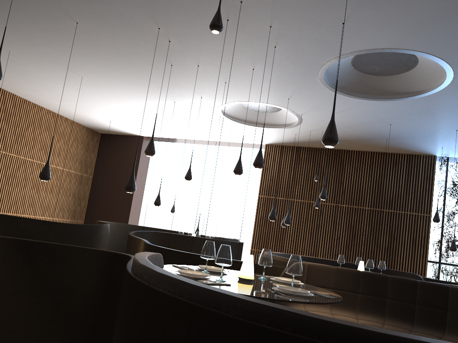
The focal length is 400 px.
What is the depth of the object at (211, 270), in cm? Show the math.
Opposite edges: (197, 268), (228, 272)
Real span ~ 30.3 cm
Span in the image = sqrt((228 - 197)**2 + (272 - 268)**2) = 31 px
Depth = focal length * real span / span in the image = 400 * 30.3 / 31 = 391.0 cm
